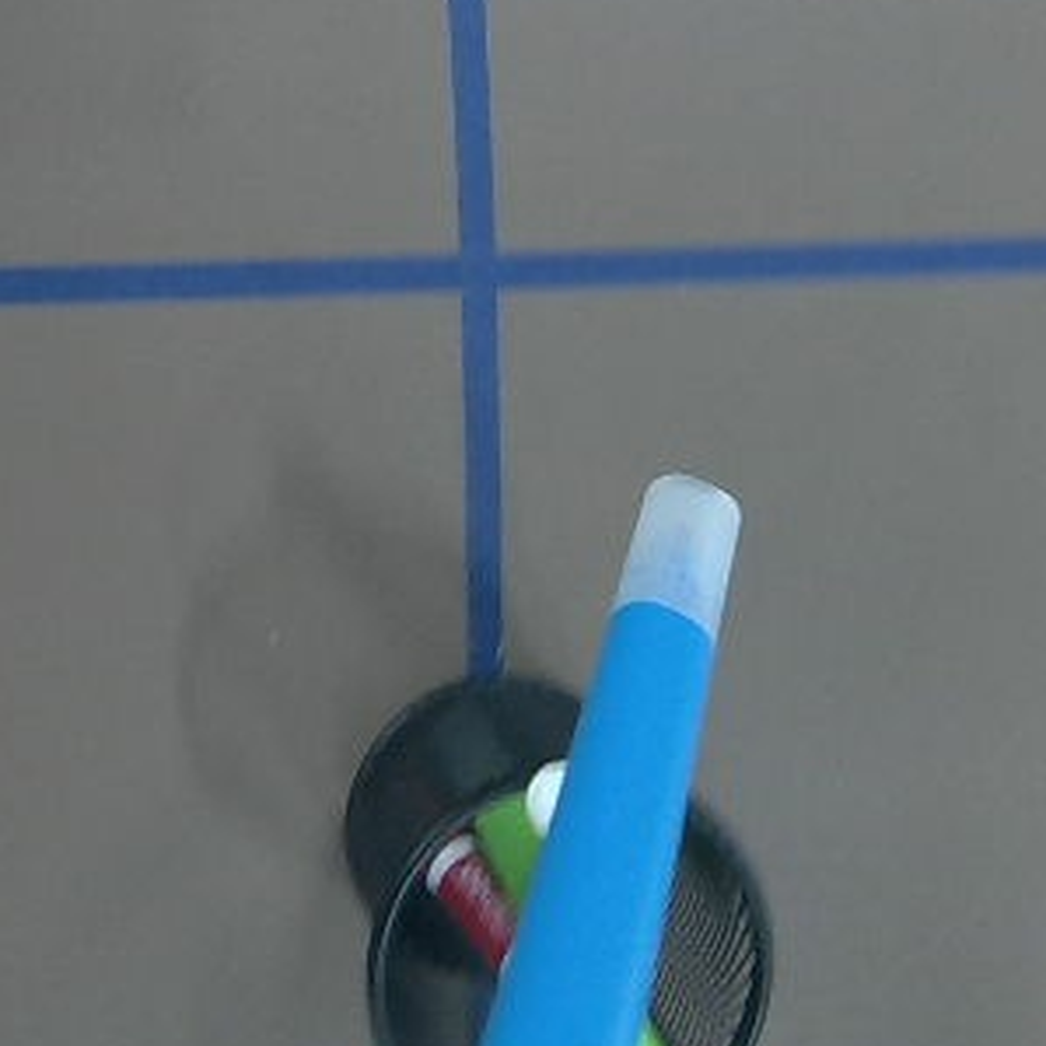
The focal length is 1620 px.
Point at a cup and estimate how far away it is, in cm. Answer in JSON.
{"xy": [701, 956], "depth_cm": 37.8}
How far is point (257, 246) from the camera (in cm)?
44.0
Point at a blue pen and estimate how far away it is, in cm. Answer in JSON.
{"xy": [610, 872], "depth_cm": 18.3}
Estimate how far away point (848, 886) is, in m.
0.461
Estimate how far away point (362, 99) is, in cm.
44.2
